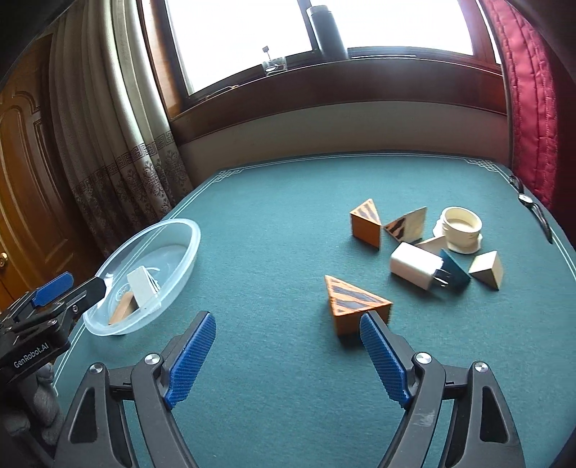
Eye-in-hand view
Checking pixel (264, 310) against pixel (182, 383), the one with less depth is pixel (182, 383).
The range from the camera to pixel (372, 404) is 11 cm.
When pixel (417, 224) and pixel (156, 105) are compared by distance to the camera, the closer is pixel (417, 224).
